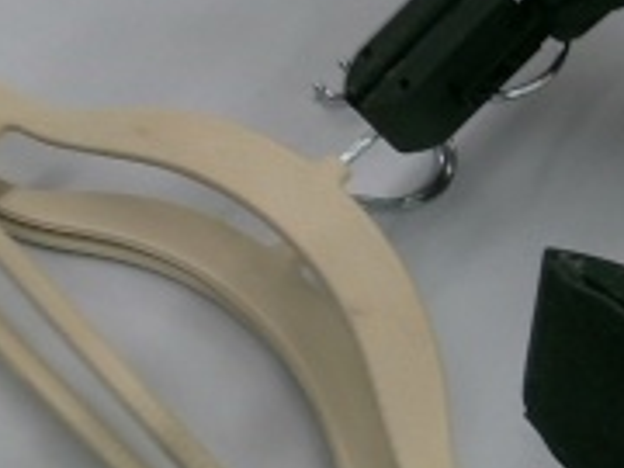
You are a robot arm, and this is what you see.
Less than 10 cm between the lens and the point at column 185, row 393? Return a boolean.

False

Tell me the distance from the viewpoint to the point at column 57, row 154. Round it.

Approximately 23 cm.

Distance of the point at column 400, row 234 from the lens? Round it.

It's about 23 cm away.

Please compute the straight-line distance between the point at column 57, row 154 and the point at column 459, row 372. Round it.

It's about 13 cm.

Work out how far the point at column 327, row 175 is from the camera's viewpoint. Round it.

It's roughly 18 cm from the lens.

